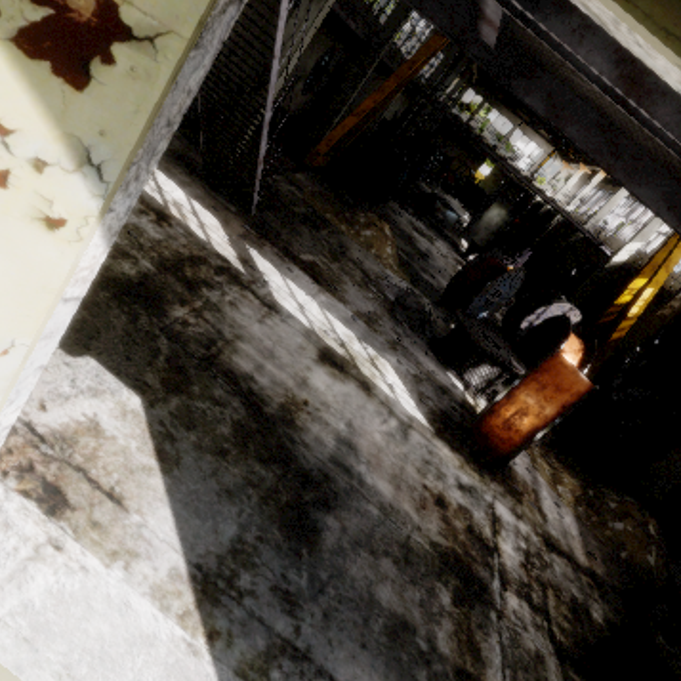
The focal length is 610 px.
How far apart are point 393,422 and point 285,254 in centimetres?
459

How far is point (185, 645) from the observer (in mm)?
3928

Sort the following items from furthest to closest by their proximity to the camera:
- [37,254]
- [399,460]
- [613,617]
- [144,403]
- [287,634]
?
[613,617], [399,460], [144,403], [287,634], [37,254]

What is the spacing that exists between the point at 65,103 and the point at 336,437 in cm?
647

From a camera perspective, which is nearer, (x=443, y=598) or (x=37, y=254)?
(x=37, y=254)

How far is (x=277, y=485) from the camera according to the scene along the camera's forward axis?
20.3 ft

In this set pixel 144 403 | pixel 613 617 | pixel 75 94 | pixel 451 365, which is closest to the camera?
pixel 75 94

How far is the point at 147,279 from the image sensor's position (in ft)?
25.6

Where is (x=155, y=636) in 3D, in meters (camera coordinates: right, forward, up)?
(-1.27, 3.82, -2.04)

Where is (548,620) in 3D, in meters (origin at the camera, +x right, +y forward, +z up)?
(2.63, 7.88, -3.65)

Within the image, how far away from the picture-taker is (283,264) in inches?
470

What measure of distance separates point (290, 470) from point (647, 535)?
873cm

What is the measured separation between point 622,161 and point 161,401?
14.0ft

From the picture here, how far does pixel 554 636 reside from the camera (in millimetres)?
7669

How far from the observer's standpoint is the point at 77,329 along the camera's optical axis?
5949 millimetres

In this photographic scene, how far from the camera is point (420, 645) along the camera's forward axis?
5.72m

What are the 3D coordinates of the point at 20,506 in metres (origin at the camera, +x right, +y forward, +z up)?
(-2.25, 3.89, -1.17)

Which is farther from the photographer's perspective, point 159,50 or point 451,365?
point 451,365

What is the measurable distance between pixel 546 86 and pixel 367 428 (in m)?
5.49

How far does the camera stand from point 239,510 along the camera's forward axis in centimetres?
546

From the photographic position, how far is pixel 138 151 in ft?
6.99

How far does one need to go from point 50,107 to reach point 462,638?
248 inches

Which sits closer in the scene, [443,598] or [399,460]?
[443,598]
